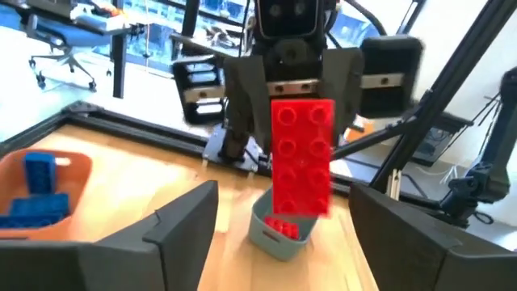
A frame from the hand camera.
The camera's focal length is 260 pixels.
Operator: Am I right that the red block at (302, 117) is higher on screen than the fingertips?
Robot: Yes.
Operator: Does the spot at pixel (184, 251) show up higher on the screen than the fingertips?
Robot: No.
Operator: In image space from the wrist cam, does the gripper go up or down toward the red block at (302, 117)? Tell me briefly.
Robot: Needs to go up.
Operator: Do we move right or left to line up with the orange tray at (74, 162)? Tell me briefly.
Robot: For the orange tray, it's left.
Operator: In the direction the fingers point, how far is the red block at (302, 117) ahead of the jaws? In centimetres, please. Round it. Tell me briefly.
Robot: 3 cm forward.
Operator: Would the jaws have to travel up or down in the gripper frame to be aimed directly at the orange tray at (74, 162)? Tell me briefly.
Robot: It's down.
